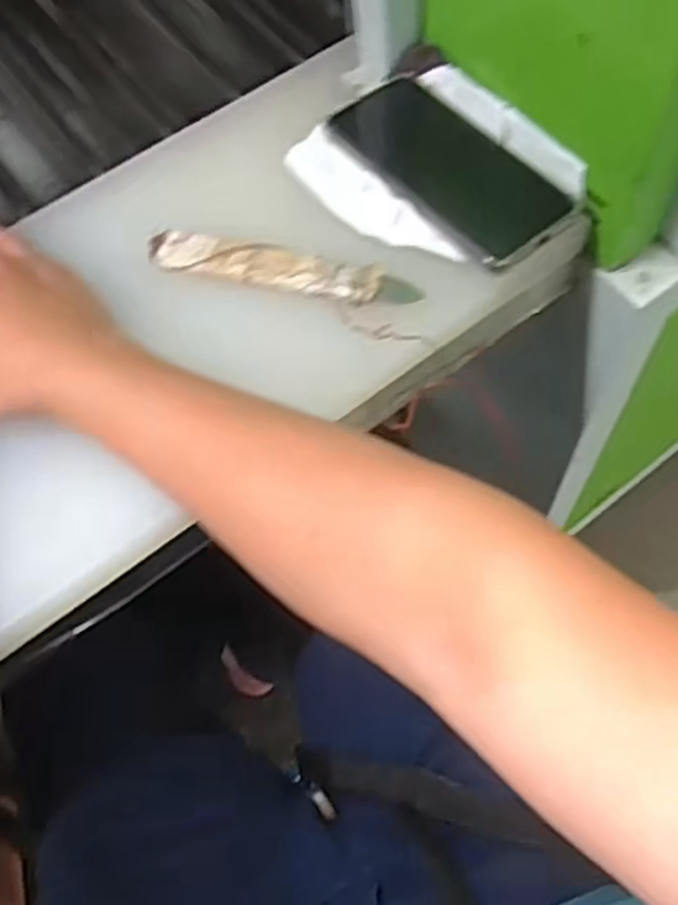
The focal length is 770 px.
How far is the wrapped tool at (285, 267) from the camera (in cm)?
45.8
